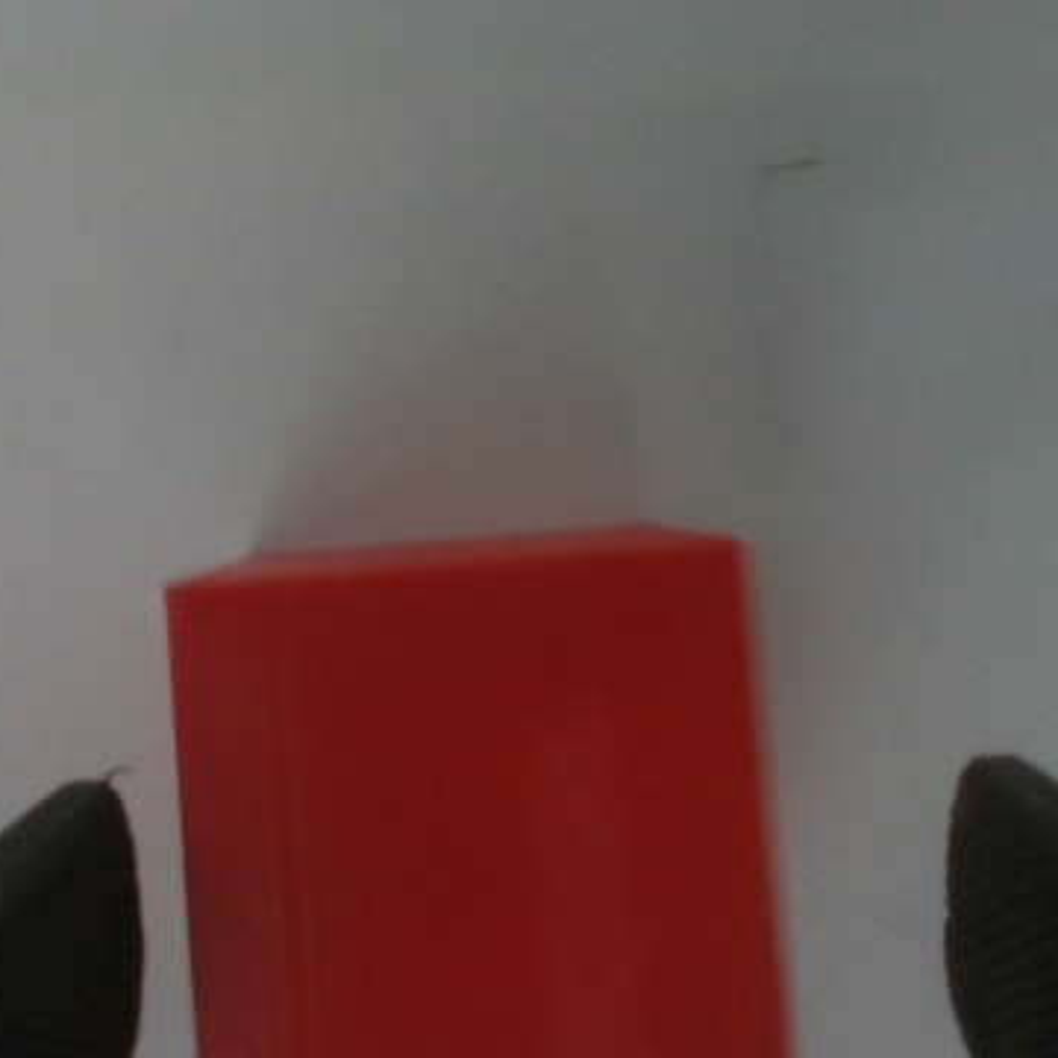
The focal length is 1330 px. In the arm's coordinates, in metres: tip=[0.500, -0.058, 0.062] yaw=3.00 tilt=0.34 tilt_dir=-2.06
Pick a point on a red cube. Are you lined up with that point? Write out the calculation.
Red cube: pixel (471, 792)
Where the gripper would land: (518, 832)
Gap right in the picture ≈ -0.005 m
Gap up in the picture ≈ 0.004 m
Picture right, in the arm's axes = (cos(yaw), sin(yaw)) = (cos(3.00), sin(3.00)) = (-0.990, 0.141)
Picture up, in the arm's axes = (-sin(yaw), cos(yaw)) = (-0.141, -0.990)
Move = gap right * picture right + gap up * picture up = -0.005 * (-0.990, 0.141) + 0.004 * (-0.141, -0.990) = (0.004, -0.005) m
Target = tip + move = (0.500, -0.058) + (0.004, -0.005) = (0.504, -0.063) m
Distance to move = sqrt(0.004^2 + (-0.005)^2) = 0.006 m
Lined up (within 0.02 m)? 0.006 < 0.02, so yes
